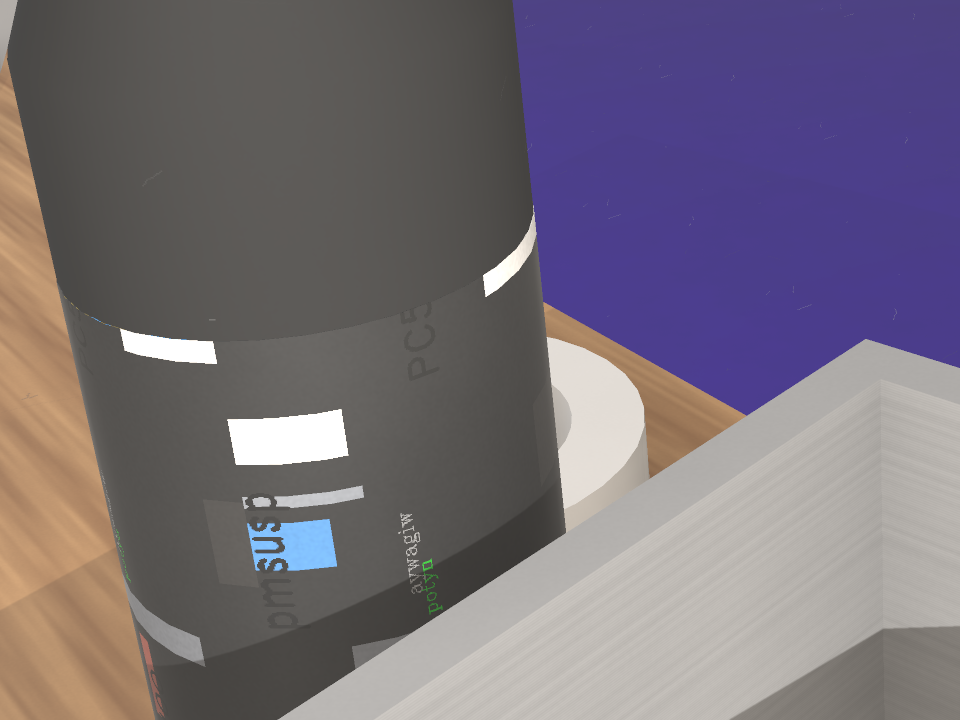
> Which is farther from the spot the photo was taken from, the spot at (566, 498) or the spot at (294, 107)?
the spot at (566, 498)
> Which is farther from the spot the photo was taken from, the spot at (855, 337) or the spot at (200, 442)?
the spot at (855, 337)
> Which is farther from the spot the photo was taken from, the spot at (933, 674) or the spot at (275, 80)?
the spot at (933, 674)
> quick q: the spot at (144, 416) under 0.13 m from the cam? (yes/no)
no
